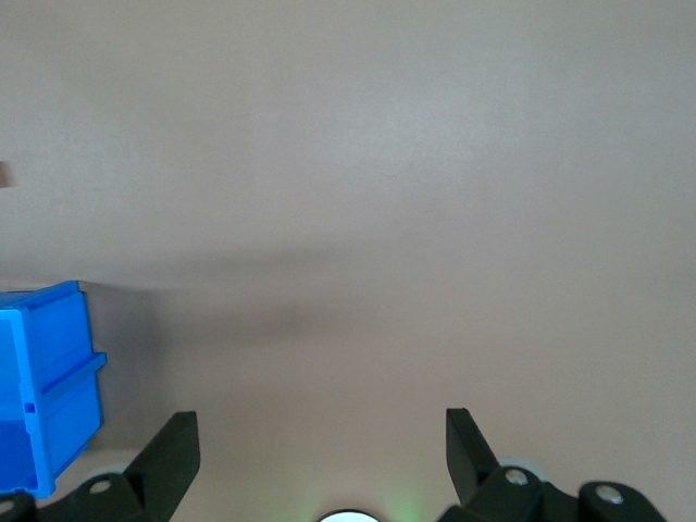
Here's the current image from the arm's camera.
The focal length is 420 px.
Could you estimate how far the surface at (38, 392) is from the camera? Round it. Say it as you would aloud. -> fifty-one centimetres
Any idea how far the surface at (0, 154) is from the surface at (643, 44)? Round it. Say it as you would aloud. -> ninety-one centimetres
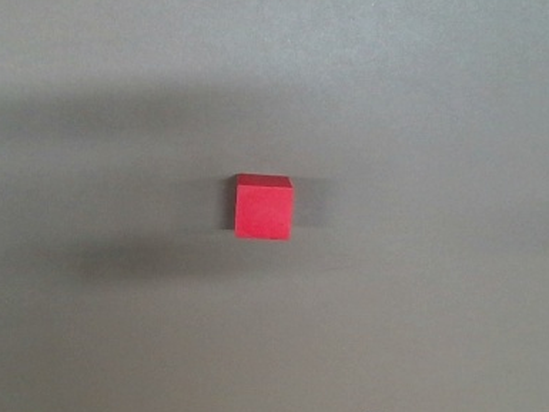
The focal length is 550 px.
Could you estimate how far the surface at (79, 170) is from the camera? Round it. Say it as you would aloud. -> thirty-seven centimetres
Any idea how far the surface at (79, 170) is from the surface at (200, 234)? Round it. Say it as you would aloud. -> nine centimetres
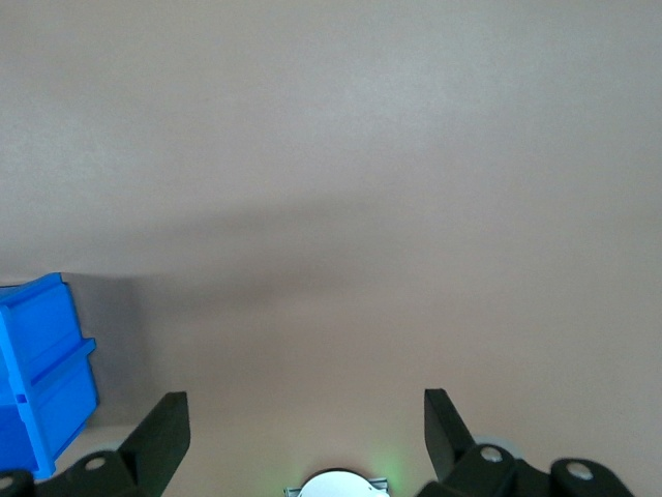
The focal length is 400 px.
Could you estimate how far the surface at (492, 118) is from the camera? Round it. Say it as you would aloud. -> fifty-six centimetres
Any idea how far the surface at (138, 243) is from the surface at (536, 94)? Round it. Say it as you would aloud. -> sixty-two centimetres
